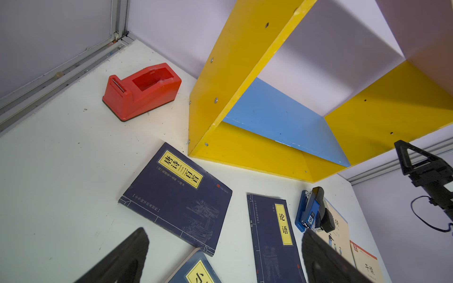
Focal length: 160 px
To be horizontally centred in the photo, the red tape dispenser would need to move right.
Looking at the dark navy book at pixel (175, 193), you'd find the gripper off to the right in this shot.
In this shot, the vertical image direction of the red tape dispenser with respect to the dark navy book is up.
